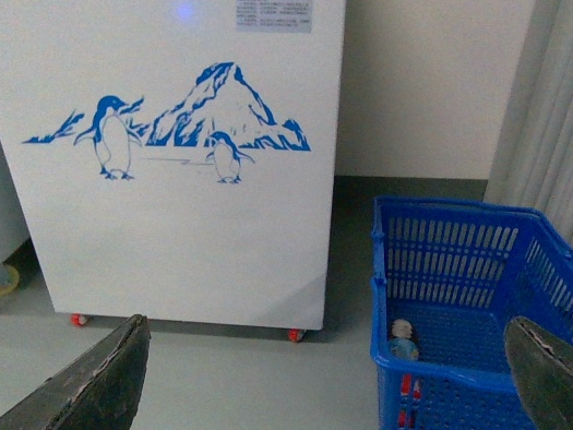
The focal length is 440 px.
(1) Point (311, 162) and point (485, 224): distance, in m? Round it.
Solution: 0.41m
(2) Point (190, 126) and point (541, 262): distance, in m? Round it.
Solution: 0.65m
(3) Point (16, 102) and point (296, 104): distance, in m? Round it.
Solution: 0.41m
